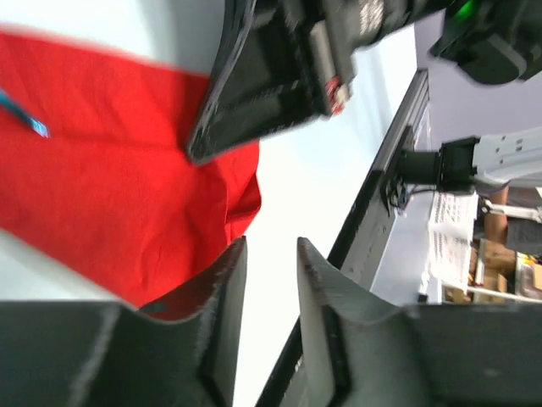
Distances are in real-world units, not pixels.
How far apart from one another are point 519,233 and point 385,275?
1.202 meters

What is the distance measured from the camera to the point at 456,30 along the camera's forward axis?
0.214 meters

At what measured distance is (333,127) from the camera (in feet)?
1.230

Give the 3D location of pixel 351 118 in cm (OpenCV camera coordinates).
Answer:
(9.9, -11.1, 41.8)

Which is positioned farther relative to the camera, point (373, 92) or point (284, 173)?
point (373, 92)

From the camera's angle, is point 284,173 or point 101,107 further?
point 284,173

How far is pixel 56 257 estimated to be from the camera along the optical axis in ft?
0.478

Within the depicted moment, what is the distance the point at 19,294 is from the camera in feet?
0.450

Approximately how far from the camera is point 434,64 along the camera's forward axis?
742 mm

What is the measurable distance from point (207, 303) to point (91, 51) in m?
0.140

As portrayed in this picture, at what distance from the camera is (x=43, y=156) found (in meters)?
0.139

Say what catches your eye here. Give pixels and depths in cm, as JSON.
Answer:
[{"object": "napkin", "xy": [110, 186], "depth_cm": 16.4}]

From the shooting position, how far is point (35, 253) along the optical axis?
141mm

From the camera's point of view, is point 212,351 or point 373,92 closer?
point 212,351

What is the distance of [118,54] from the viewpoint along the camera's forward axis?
6.43 inches

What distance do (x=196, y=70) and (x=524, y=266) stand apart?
14.965 feet

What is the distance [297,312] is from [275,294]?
5.4cm

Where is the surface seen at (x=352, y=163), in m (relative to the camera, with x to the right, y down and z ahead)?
(0.103, -0.056, 0.431)
